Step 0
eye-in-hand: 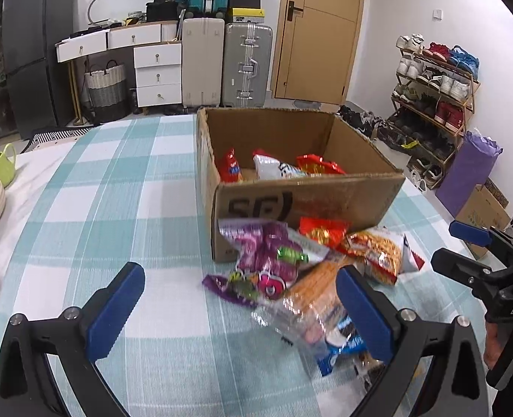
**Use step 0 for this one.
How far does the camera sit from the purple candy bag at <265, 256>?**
Along the camera's viewing axis, the purple candy bag at <265, 256> is 7 inches out.

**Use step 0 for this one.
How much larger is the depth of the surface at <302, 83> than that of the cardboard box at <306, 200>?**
The surface at <302, 83> sits deeper in the scene than the cardboard box at <306, 200>, by 76 inches.

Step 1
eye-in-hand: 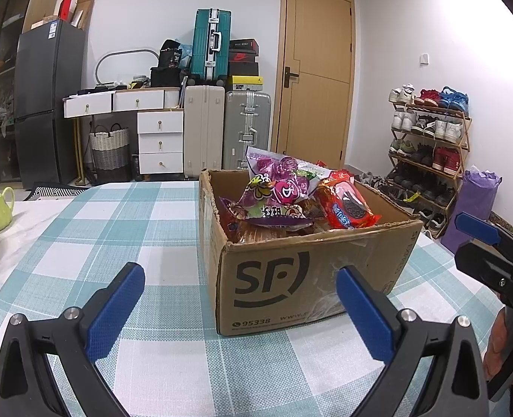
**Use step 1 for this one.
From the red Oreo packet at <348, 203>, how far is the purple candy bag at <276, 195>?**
The real-world distance between the red Oreo packet at <348, 203> and the purple candy bag at <276, 195> is approximately 3 inches.

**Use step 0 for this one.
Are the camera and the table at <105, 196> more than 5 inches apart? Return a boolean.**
True

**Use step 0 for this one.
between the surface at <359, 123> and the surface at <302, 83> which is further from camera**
Between the surface at <302, 83> and the surface at <359, 123>, the one that lies farther from the camera is the surface at <302, 83>.

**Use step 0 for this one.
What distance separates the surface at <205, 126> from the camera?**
The surface at <205, 126> has a depth from the camera of 9 inches.

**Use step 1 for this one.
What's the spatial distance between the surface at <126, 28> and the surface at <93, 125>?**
The segment joining the surface at <126, 28> and the surface at <93, 125> has a length of 38 inches.

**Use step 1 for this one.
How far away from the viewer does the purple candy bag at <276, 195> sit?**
The distance from the camera to the purple candy bag at <276, 195> is 8 inches.

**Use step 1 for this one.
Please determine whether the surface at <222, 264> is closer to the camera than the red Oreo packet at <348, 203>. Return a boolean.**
True

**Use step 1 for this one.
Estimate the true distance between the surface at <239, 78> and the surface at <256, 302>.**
The 3D distance between the surface at <239, 78> and the surface at <256, 302> comes to 70 inches.

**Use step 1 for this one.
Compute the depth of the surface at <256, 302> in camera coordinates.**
The z-distance from the camera to the surface at <256, 302> is 6 inches.

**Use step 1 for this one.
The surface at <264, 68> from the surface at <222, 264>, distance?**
The distance of the surface at <264, 68> from the surface at <222, 264> is about 89 inches.

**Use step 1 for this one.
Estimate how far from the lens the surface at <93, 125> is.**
The surface at <93, 125> is at a depth of 62 inches.

